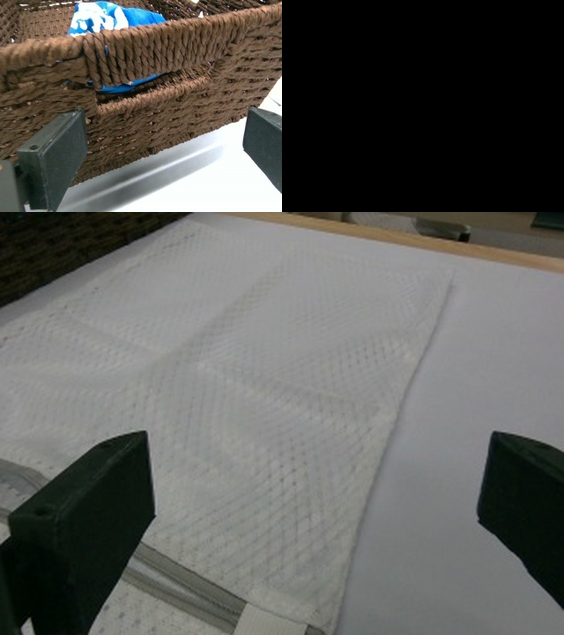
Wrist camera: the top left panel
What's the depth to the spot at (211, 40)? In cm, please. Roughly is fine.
10
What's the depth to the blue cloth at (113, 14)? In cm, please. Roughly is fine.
20
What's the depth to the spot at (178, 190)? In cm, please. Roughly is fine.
16
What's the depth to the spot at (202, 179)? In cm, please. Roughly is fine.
17
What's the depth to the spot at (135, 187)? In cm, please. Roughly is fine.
17
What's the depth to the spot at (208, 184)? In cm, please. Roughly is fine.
17
